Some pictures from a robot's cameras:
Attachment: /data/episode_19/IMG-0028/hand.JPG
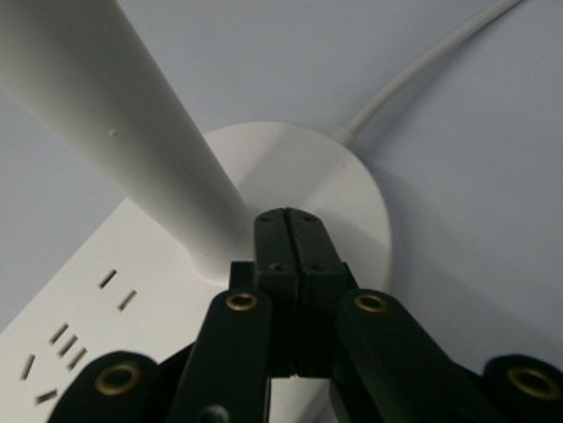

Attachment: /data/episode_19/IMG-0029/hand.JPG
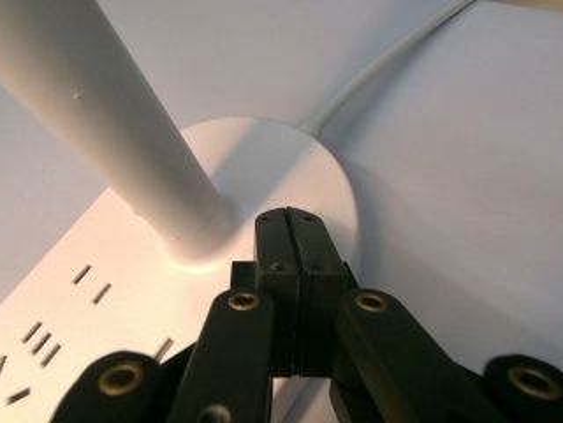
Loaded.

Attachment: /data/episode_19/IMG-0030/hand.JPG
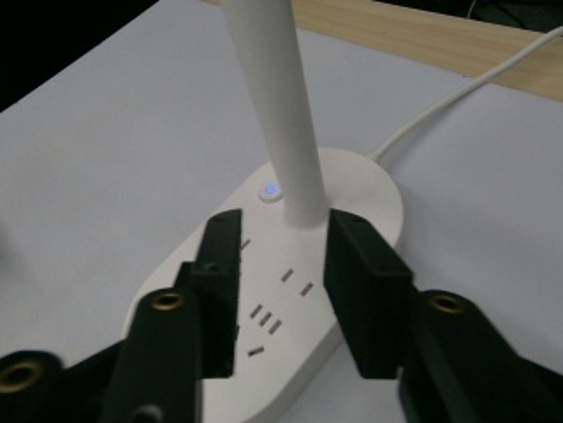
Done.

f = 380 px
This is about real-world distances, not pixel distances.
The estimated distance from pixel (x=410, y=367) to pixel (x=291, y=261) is 13.1 cm.
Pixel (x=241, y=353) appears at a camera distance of 17.9 cm.
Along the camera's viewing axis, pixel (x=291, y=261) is 20.2 cm out.
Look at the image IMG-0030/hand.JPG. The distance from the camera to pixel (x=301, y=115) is 15.4 cm.
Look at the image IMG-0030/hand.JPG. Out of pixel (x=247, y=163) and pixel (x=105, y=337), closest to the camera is pixel (x=105, y=337).
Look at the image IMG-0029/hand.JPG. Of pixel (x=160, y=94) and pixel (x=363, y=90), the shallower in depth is pixel (x=363, y=90).
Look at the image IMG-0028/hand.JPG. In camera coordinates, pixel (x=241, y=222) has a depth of 9.3 cm.
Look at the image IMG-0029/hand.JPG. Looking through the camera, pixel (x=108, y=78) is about 6.6 cm away.
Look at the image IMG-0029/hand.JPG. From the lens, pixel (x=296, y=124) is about 18.2 cm away.
